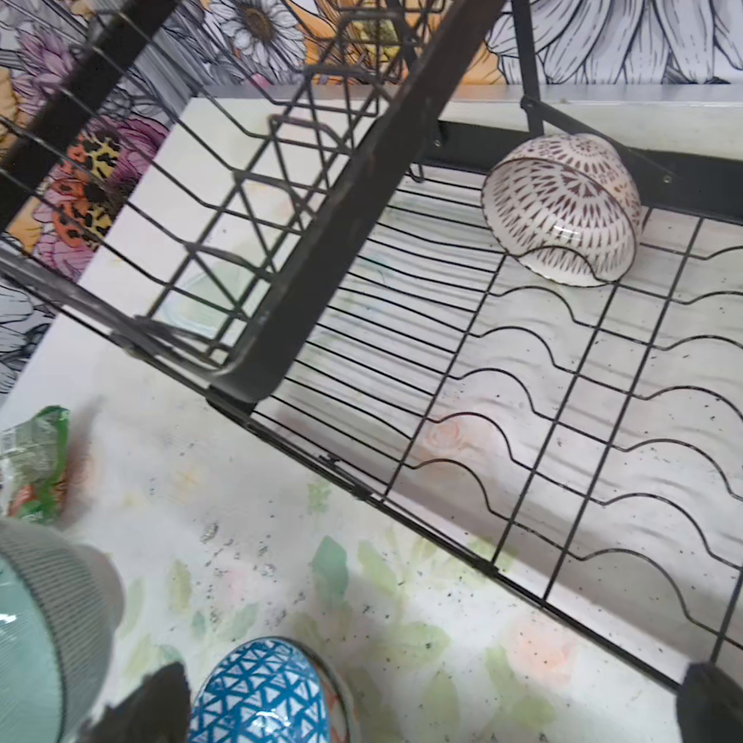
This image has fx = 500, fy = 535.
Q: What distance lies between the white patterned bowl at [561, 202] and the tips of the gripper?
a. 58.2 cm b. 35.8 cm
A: b
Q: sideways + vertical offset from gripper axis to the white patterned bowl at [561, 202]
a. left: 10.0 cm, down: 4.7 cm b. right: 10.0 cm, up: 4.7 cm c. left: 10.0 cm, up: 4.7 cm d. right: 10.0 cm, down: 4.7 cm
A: b
